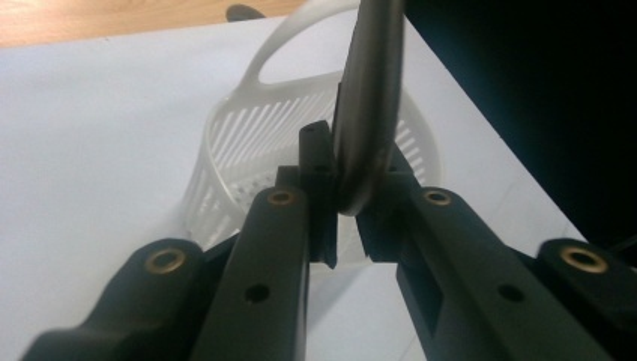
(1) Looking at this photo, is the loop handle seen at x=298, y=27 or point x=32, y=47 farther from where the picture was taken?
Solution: point x=32, y=47
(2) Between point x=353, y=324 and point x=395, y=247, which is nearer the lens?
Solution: point x=395, y=247
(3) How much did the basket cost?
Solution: Can't tell from the photo.
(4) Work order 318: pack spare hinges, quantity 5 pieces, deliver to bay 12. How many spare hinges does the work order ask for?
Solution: The work order asks for 5 pieces.
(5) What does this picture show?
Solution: A dark gripper holds a long, dark object with a rounded end above a white plastic basket on a white surface.
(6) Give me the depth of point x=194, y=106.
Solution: 9.2 in
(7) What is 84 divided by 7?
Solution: 12
